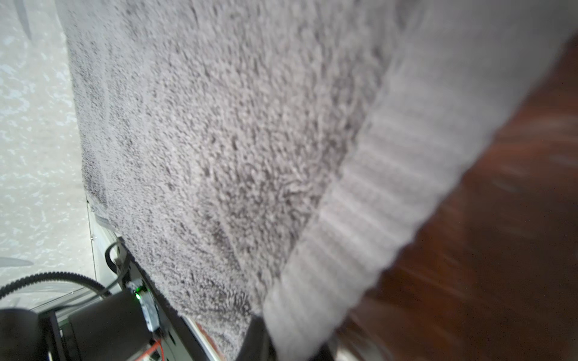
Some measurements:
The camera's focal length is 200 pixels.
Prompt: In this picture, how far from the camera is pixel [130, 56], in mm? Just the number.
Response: 123

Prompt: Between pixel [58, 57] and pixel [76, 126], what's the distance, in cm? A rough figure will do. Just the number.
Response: 10

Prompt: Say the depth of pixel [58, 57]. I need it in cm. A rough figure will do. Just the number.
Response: 32

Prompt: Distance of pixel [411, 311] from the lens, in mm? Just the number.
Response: 73

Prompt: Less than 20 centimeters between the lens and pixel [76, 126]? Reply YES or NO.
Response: NO

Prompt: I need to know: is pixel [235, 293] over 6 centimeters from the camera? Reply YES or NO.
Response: YES

